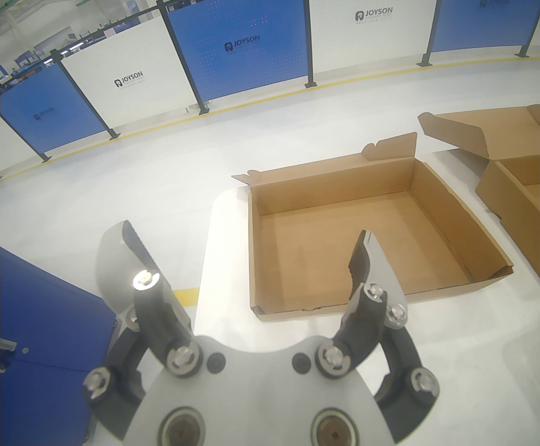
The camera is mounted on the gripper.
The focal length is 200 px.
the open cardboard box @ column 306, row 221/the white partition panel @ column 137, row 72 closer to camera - the open cardboard box
